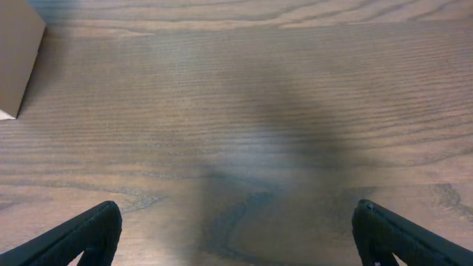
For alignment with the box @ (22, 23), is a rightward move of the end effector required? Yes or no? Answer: no
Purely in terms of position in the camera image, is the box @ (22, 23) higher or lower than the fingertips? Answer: higher
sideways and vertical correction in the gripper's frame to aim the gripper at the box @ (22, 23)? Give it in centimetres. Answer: left: 22.0, then up: 7.1
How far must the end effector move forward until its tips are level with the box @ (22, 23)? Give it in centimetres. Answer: 19.7
